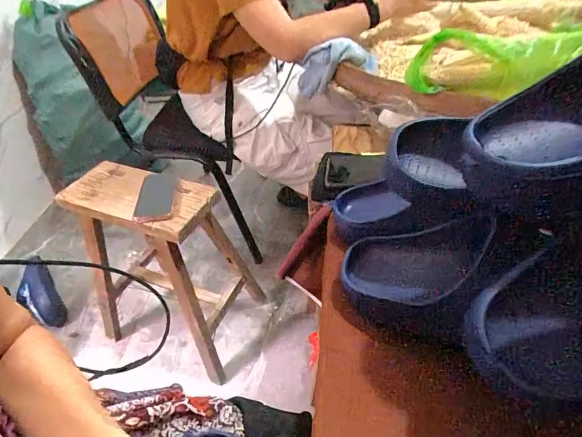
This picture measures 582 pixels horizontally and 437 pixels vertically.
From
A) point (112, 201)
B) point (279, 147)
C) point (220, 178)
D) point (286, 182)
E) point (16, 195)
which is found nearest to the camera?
point (112, 201)

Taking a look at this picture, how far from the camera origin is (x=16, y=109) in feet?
5.425

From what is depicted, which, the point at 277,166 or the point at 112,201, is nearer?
the point at 112,201

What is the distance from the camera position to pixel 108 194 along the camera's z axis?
89.9 centimetres

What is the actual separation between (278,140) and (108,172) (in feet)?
1.478

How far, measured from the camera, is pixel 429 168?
0.390 m

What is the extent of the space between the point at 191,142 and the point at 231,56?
11.89 inches

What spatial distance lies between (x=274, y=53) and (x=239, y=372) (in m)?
0.848

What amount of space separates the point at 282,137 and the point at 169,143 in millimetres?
515

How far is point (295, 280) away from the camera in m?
0.626

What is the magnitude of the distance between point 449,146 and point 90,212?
2.582 feet

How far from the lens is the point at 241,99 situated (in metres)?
1.123

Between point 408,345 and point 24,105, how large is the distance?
189.7 centimetres

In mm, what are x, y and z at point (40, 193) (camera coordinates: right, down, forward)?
(-1168, -116, 1788)

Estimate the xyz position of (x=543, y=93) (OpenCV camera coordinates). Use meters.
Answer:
(0.183, -0.091, 0.284)

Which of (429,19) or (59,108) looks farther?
(59,108)

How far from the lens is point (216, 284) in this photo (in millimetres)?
1336

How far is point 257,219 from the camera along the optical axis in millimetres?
1747

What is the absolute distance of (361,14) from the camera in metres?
0.831

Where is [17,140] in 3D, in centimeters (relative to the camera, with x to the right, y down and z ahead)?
(-121.5, -34.8, 170.0)

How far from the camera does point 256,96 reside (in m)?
1.162

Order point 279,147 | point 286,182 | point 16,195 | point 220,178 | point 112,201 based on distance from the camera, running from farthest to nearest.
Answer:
point 16,195 → point 220,178 → point 286,182 → point 279,147 → point 112,201

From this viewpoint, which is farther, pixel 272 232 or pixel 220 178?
pixel 272 232
